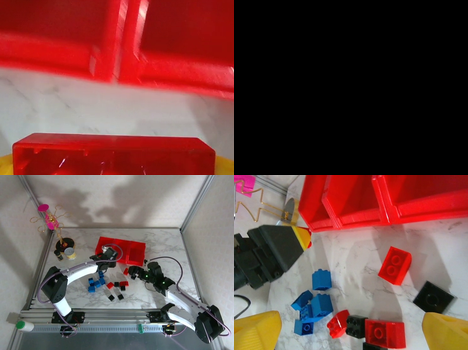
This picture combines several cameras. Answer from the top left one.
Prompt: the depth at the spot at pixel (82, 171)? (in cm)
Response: 8.1

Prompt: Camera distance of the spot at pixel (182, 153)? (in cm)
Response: 8.0

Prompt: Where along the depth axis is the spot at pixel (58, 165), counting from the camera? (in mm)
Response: 82

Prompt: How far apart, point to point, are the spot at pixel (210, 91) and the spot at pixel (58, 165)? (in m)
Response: 0.127

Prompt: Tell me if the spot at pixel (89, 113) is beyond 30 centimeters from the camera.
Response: No.

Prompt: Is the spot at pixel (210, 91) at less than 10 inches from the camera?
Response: Yes.

